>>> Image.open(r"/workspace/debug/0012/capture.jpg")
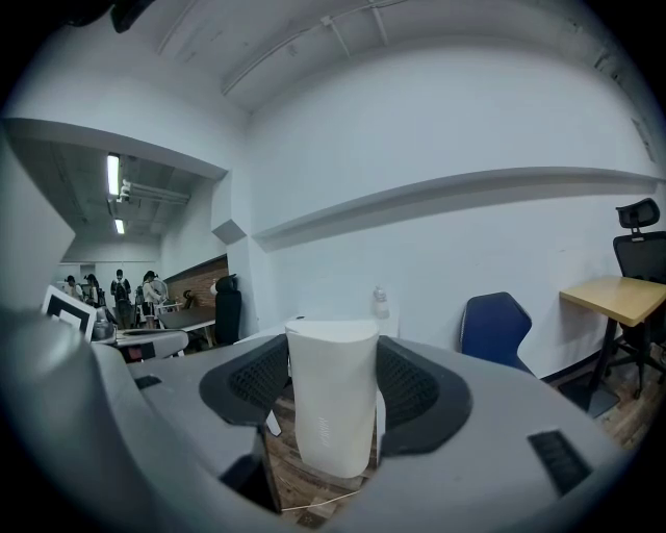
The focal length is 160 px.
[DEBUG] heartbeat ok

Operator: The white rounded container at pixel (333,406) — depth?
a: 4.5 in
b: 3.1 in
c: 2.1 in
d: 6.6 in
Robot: b
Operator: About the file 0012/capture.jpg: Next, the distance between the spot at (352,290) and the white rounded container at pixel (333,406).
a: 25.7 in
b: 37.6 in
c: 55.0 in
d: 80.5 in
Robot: b
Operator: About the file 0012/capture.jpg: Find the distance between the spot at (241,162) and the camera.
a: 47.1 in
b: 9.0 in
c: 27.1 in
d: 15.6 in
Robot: a
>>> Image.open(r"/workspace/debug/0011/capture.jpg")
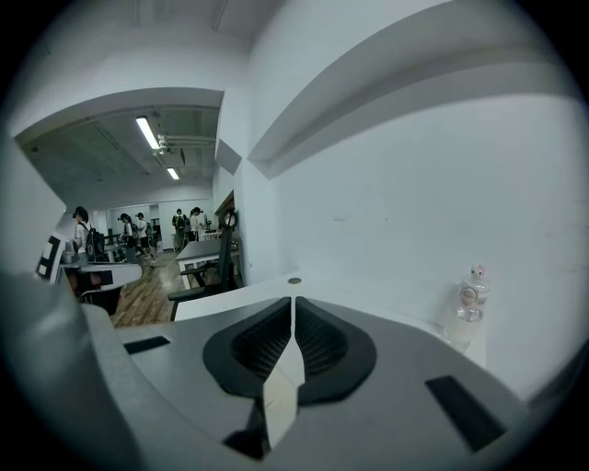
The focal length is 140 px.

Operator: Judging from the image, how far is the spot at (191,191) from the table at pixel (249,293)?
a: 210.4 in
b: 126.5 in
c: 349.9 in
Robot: a
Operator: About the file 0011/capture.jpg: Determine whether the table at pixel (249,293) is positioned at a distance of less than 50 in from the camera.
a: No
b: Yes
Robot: b
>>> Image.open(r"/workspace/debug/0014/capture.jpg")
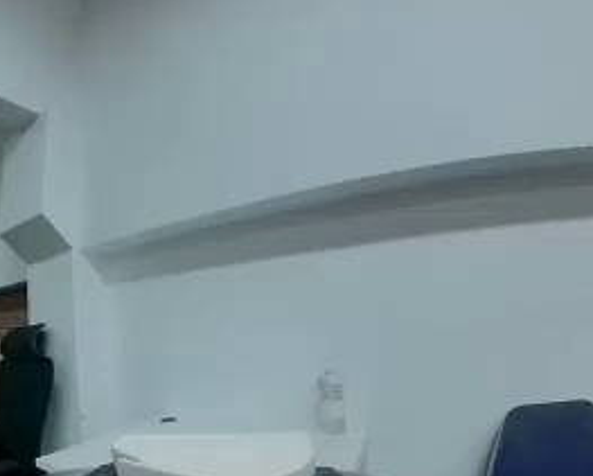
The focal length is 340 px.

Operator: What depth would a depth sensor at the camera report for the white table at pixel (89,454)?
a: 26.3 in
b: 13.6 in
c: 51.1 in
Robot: a
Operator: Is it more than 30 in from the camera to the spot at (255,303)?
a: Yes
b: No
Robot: a
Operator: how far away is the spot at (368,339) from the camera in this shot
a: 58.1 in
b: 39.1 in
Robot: b
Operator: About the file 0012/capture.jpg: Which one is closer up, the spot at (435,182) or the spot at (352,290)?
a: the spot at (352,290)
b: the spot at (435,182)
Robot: b
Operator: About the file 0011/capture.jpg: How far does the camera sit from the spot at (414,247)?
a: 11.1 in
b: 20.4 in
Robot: a
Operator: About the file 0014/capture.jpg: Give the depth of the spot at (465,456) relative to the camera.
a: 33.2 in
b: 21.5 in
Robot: a
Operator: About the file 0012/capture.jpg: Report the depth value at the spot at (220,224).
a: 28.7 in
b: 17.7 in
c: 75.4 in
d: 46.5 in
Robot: d
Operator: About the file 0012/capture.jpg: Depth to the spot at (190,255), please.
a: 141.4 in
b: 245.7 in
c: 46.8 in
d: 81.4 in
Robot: d
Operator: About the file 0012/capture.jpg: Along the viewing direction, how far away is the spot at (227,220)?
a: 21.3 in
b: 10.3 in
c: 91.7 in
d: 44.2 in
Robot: d
